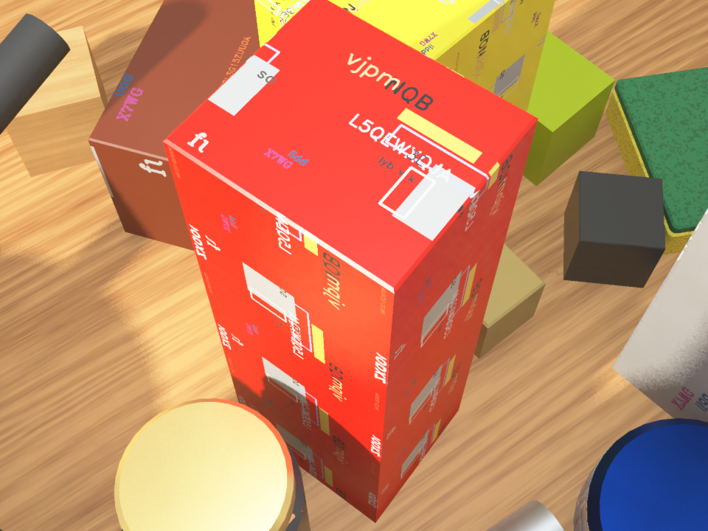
- the cube at (613, 229) z-depth: 433 millimeters.
- depth of the box at (349, 240): 227 millimeters.
- the box at (349, 240) / the cube at (613, 229) distance: 238 millimeters.
- sensor-to-spot at pixel (454, 105) distance: 246 millimeters.
